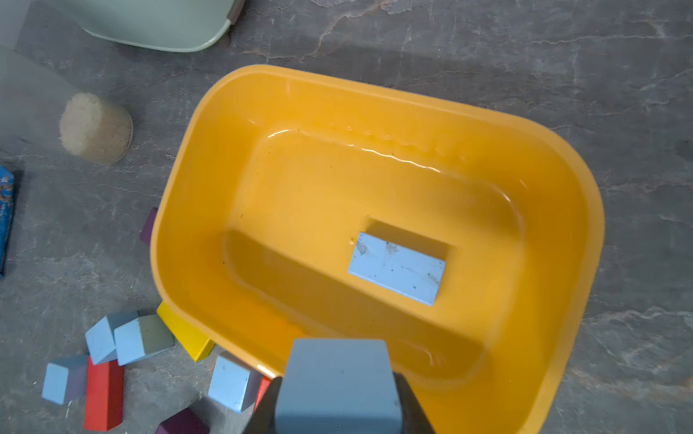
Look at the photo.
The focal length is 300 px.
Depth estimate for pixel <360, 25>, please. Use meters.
Approx. 0.252m

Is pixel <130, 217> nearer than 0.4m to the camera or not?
Yes

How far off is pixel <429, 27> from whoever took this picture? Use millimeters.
Approx. 235mm

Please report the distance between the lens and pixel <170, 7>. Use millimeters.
Approx. 235mm

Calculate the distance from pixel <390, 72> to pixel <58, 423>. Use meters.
Approx. 0.454m

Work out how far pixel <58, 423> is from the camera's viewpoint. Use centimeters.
Approx. 28.9cm

